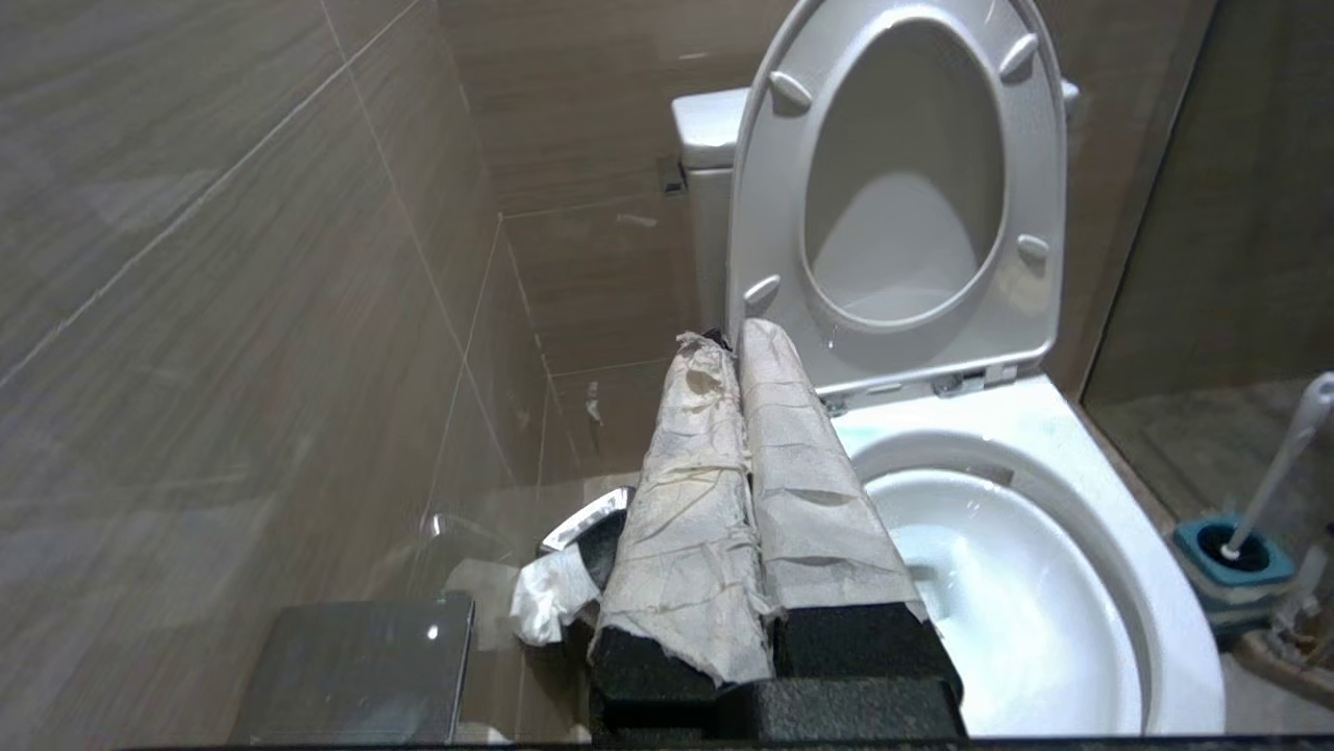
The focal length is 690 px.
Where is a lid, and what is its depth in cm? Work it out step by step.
Pixel: (896, 248)
Edge pixels: (733, 197), (1064, 197)
Span in the image = 1064 - 733 = 331 px
Actual span ~ 36.7 cm
Depth = focal length * actual span / span in the image = 690 * 36.7 / 331 = 76.5 cm
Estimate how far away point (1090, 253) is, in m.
1.099
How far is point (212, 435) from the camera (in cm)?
34.4
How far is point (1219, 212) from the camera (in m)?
1.028
